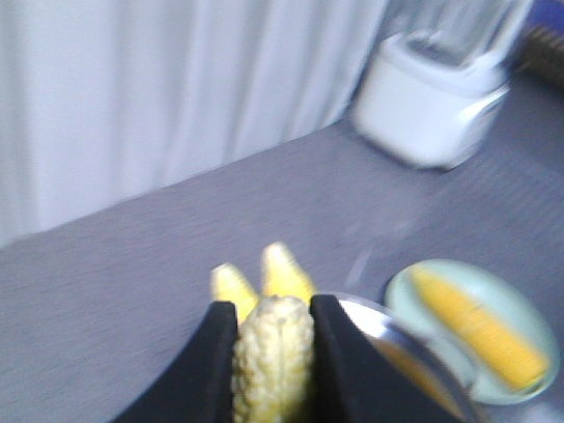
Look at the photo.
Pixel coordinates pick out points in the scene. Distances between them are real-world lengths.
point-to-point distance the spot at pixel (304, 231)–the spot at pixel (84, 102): 34 centimetres
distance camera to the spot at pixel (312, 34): 76 centimetres
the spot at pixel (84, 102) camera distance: 53 centimetres
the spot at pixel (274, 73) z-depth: 77 centimetres
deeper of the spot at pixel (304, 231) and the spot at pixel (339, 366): the spot at pixel (304, 231)
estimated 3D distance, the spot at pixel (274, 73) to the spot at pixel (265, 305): 70 centimetres
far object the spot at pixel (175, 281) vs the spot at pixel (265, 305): the spot at pixel (175, 281)
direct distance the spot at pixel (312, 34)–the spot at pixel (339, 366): 74 centimetres
